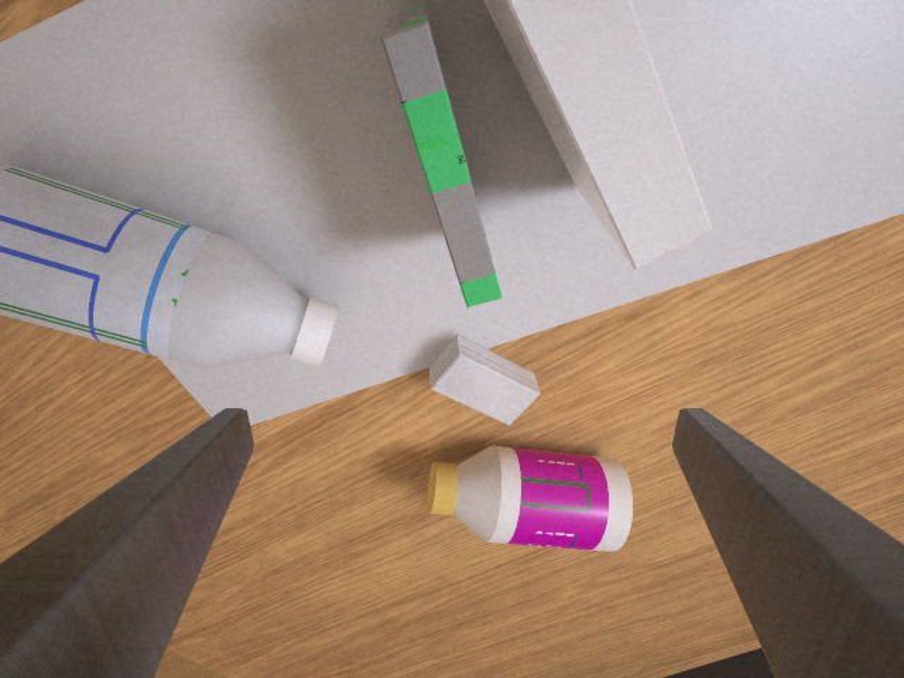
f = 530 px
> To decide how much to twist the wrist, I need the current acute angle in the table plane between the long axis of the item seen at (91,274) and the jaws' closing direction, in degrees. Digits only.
24
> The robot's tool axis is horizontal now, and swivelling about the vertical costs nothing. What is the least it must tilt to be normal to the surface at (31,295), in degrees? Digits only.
90
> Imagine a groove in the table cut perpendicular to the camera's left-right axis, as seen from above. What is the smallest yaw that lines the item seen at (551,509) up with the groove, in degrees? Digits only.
74
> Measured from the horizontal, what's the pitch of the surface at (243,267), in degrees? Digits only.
78
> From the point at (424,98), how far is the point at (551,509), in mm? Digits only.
229
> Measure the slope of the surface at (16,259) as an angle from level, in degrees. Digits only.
25
